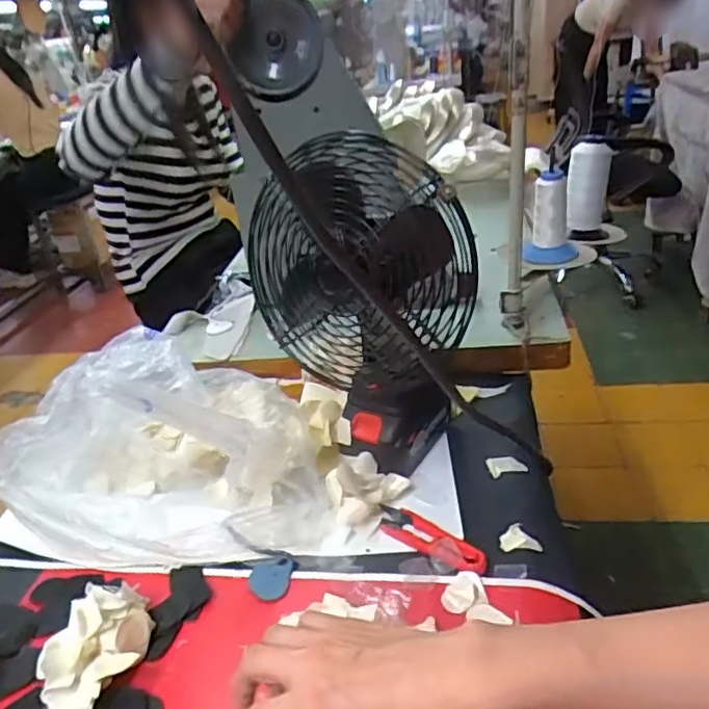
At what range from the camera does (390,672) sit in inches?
13.13

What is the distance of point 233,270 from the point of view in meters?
1.014

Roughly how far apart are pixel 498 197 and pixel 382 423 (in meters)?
0.820

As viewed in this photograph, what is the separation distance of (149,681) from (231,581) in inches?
3.76

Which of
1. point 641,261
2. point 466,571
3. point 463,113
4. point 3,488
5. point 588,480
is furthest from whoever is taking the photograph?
point 641,261

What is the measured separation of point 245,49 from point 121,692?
0.679 m

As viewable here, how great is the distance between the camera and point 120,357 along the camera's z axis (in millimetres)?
528

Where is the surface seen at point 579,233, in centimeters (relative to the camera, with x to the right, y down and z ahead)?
(30.6, -16.5, 86.1)

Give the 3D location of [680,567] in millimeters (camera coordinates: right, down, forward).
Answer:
(669, 437, 1299)

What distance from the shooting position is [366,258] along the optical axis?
1.621ft

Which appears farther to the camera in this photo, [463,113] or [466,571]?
[463,113]

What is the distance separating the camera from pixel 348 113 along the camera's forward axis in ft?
2.684

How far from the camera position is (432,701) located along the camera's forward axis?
324 millimetres

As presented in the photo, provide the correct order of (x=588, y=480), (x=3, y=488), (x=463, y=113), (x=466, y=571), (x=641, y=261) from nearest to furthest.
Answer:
(x=466, y=571) < (x=3, y=488) < (x=463, y=113) < (x=588, y=480) < (x=641, y=261)

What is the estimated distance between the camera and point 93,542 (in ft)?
1.689

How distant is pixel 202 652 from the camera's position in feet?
1.498

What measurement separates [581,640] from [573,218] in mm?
655

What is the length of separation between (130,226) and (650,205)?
1.736m

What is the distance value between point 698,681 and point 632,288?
2.111 meters

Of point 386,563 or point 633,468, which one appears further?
point 633,468

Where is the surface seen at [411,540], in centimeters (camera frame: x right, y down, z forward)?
(4.7, 15.4, 52.5)

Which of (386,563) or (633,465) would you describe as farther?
(633,465)

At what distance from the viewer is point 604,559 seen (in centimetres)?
131.3
